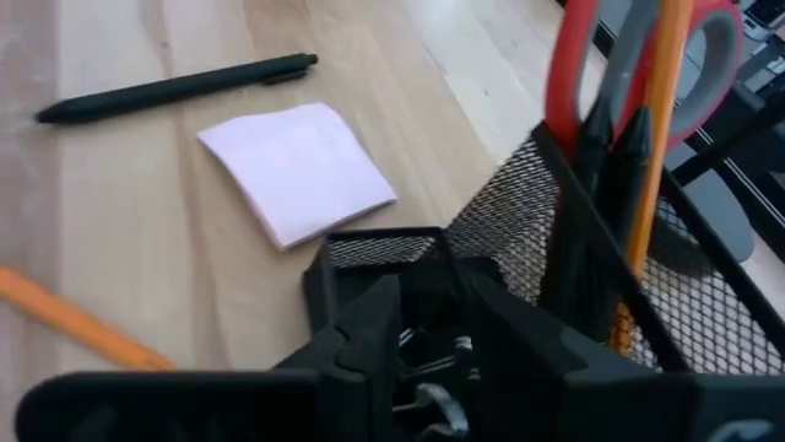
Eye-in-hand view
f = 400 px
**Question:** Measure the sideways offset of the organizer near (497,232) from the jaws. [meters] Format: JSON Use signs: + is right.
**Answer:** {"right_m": 0.027}

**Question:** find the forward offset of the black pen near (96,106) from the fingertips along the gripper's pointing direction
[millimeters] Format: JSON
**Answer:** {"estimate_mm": 77}

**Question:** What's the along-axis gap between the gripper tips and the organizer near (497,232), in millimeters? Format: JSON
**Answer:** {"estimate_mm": 40}

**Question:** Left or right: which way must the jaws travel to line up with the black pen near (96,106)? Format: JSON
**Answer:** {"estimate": "left"}

